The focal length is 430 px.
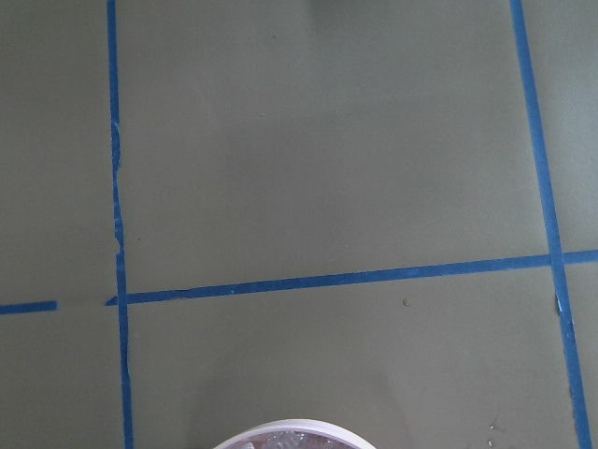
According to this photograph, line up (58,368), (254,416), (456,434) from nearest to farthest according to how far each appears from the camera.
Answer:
(456,434) < (254,416) < (58,368)

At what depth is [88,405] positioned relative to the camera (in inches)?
16.80

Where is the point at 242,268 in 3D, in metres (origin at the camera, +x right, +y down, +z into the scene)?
(-0.055, 0.044, 0.415)

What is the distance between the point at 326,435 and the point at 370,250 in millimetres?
165

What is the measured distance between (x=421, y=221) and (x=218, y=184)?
19.8cm

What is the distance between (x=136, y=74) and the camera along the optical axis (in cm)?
45.2

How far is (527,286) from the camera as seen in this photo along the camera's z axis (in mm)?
373

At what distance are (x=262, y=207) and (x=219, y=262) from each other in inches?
2.68

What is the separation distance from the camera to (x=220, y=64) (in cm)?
43.8

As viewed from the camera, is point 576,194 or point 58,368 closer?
point 576,194

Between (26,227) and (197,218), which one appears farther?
(26,227)

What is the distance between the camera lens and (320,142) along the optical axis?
0.414m

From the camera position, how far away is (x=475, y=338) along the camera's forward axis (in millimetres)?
376

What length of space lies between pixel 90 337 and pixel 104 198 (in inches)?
5.53

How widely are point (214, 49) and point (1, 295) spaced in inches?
13.41

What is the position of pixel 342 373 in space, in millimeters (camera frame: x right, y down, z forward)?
(38, 136, 391)

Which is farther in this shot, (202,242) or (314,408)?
(202,242)

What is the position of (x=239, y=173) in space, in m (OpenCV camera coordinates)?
(-0.059, -0.049, 0.425)

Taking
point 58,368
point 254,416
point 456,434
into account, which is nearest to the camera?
point 456,434

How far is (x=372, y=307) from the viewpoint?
393 mm

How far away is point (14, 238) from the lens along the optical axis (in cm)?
45.8

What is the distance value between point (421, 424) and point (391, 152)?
0.800 feet

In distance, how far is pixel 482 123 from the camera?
0.392m
